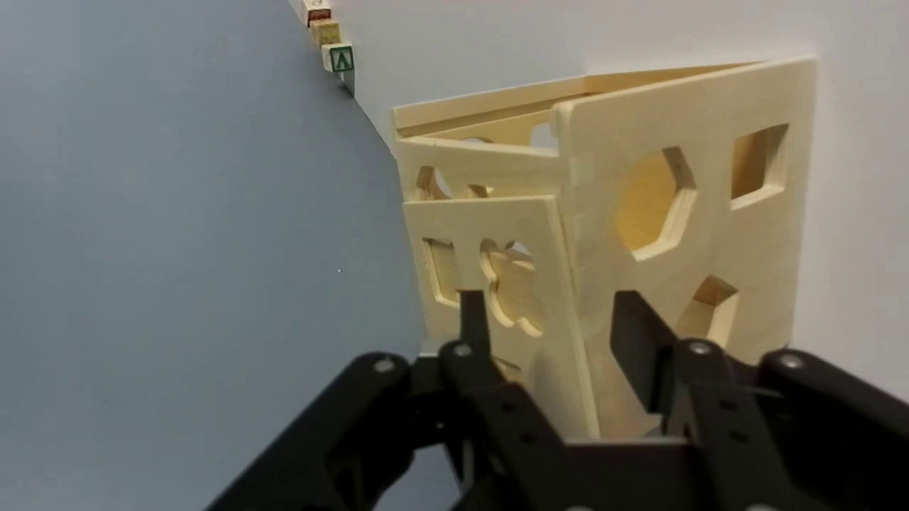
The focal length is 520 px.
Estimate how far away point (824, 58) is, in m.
0.219
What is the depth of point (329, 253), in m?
0.546
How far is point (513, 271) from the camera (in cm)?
21.5
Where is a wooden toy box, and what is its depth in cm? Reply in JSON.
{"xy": [657, 243], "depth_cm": 20.7}
